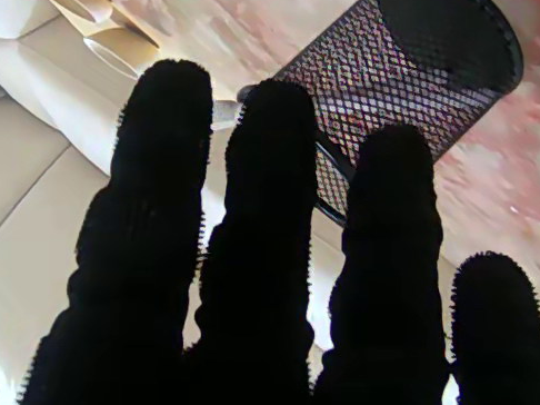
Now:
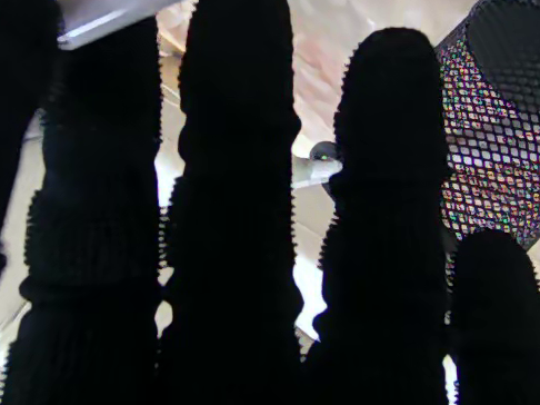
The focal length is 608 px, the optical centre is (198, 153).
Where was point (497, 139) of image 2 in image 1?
[394, 87]
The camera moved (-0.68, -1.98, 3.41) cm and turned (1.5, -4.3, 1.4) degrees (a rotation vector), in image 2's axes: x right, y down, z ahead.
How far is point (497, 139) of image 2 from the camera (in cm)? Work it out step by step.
In image 1: (394, 87)
Lens distortion: small
With the camera's turn undone = (394, 87) rotated by (-1.5, 4.3, -1.4) degrees = (444, 96)
Parallax in x = 444 − 497 = -53 px
Pixels from centre = 444 − 198 = 246 px
Depth = (focal length × move right − pixels from centre × move ahead) ÷ parallax = (608 × (-0.68) − 246 × 3.41) ÷ (-53) = (-413.44 − 838.86) ÷ (-53) = -1252.3 ÷ (-53) = 23.6 cm
